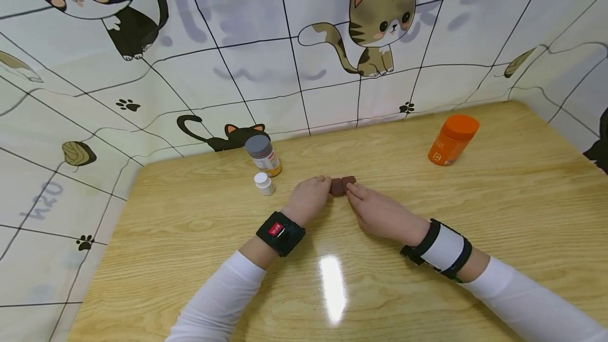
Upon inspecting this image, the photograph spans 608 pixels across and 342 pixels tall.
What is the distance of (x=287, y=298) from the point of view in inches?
14.71

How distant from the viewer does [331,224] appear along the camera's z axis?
0.434 meters

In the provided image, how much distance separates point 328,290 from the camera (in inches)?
14.47

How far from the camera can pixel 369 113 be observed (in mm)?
530

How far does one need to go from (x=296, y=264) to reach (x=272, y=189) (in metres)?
0.178

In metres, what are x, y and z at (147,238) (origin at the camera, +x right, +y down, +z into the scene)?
(-0.331, 0.159, 0.488)

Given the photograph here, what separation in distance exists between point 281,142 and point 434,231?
0.418m

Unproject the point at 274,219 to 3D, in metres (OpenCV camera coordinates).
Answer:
(-0.041, 0.086, 0.364)

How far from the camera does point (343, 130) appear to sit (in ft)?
1.890

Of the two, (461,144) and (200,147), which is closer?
(461,144)

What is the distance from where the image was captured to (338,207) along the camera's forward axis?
0.453 m

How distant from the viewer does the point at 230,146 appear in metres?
0.599

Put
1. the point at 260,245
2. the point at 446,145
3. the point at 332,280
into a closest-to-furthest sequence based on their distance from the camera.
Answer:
1. the point at 260,245
2. the point at 332,280
3. the point at 446,145

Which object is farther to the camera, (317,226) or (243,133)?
(243,133)

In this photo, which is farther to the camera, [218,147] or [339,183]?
[218,147]

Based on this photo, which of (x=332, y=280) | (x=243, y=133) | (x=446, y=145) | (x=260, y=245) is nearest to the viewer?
(x=260, y=245)

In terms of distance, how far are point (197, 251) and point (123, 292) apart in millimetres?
150

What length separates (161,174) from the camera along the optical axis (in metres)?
0.598

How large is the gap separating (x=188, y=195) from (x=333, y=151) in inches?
14.36

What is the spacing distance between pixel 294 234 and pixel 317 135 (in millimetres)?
322

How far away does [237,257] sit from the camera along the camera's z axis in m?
0.329

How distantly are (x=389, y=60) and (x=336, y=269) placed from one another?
0.426 m

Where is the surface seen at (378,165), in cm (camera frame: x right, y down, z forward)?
(17.2, -1.5, 49.6)
